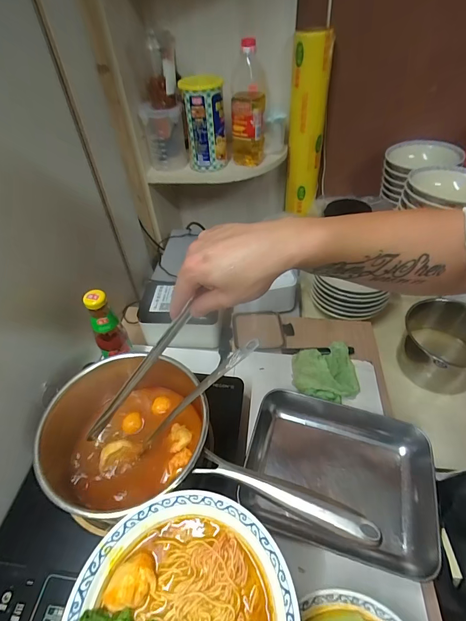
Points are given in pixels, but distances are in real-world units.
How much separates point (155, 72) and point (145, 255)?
466mm

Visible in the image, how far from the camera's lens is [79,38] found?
564 millimetres

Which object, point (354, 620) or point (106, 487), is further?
point (106, 487)

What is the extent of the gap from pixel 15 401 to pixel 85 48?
1.986 ft

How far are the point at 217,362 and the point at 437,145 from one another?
2.909ft

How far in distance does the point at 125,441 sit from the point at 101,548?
146 mm

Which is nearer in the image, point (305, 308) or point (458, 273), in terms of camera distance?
point (458, 273)

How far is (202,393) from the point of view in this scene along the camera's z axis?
0.407 m

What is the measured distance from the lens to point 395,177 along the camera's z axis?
2.831ft

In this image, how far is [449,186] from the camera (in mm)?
765

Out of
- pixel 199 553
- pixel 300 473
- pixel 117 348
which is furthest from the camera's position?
pixel 117 348

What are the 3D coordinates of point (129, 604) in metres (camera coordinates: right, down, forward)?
(-0.088, 0.251, 0.281)

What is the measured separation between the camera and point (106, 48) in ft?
2.158

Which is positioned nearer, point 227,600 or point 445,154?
point 227,600

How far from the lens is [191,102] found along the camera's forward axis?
0.762m

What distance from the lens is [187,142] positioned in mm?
877

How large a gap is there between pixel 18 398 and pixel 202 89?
0.732 metres

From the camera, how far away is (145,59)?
0.825 meters

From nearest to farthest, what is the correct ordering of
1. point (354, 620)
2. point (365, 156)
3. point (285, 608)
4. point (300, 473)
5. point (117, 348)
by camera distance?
1. point (285, 608)
2. point (354, 620)
3. point (300, 473)
4. point (117, 348)
5. point (365, 156)

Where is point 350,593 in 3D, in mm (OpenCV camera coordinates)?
(126, 304, 352)

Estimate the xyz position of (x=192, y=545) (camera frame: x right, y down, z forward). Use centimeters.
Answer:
(-3.9, 22.2, 31.0)

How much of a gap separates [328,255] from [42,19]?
1.675 ft

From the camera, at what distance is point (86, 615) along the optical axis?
275mm
